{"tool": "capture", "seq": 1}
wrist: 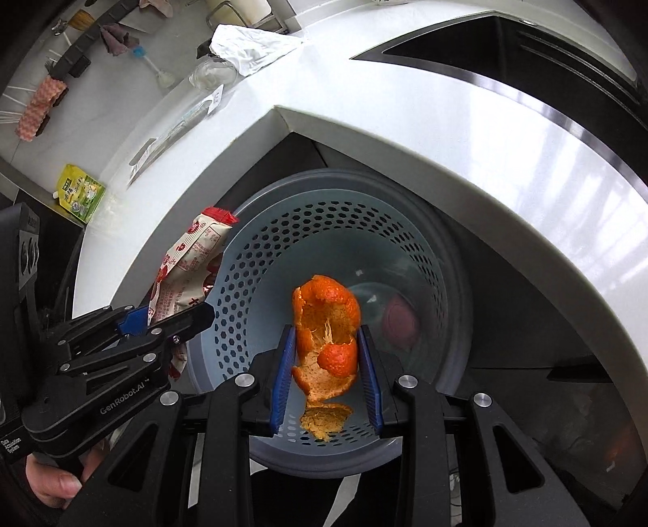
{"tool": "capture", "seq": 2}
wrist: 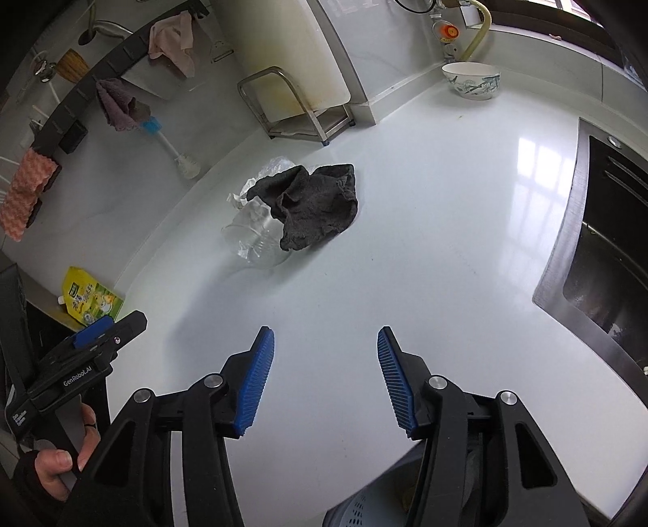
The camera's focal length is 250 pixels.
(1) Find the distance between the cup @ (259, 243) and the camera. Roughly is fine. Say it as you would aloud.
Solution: Twenty-nine centimetres.
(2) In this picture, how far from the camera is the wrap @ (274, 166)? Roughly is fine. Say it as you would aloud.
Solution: Thirty-three centimetres.
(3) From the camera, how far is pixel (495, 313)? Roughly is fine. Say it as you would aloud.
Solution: Sixteen centimetres.
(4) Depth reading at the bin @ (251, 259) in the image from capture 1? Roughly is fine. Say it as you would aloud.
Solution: Twenty-nine centimetres.
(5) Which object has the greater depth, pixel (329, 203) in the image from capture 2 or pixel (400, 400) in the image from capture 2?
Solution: Pixel (329, 203) in the image from capture 2.
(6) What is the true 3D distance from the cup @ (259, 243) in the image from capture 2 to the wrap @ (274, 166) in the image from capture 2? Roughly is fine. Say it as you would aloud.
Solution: Twelve centimetres.
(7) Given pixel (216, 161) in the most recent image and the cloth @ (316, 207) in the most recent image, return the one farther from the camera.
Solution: Pixel (216, 161) in the most recent image.
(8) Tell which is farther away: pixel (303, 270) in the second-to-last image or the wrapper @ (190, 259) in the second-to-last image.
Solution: Pixel (303, 270) in the second-to-last image.
